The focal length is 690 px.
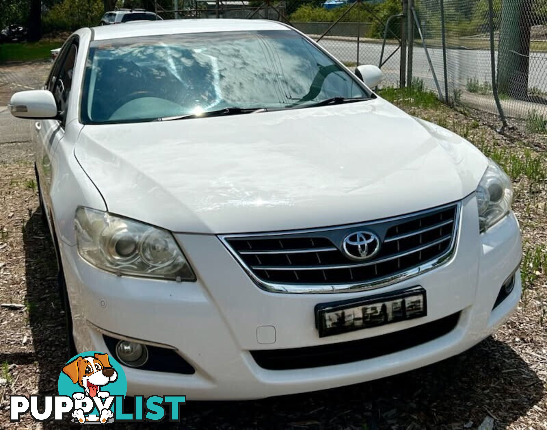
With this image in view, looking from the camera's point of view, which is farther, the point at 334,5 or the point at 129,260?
the point at 334,5

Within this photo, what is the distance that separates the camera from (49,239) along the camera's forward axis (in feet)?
16.9

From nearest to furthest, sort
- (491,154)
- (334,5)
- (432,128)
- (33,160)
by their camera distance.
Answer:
(432,128) < (491,154) < (33,160) < (334,5)

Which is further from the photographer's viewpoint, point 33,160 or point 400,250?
point 33,160

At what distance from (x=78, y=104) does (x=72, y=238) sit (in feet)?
3.80

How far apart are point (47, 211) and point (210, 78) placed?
47.1 inches

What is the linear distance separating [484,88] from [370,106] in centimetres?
602

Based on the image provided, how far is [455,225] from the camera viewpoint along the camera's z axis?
104 inches

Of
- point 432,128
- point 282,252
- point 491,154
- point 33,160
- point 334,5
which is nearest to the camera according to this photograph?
point 282,252

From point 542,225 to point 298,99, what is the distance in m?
2.20

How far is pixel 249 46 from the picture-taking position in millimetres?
4164

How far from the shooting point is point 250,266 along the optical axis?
7.80ft

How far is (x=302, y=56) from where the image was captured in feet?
13.8

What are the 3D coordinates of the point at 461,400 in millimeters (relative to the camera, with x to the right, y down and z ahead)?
(786, 777, 2875)

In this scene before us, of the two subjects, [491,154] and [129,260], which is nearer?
[129,260]

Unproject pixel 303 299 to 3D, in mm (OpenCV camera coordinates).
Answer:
(105, 290, 2371)

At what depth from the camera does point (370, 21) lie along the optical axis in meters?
26.0

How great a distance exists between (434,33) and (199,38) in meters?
7.31

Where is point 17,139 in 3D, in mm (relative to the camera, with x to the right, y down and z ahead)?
(-3497, -1027, 9375)

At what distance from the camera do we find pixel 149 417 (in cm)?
265

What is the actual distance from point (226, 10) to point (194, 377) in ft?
61.6

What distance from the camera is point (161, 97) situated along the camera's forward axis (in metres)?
3.66

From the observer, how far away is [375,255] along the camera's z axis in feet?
8.07
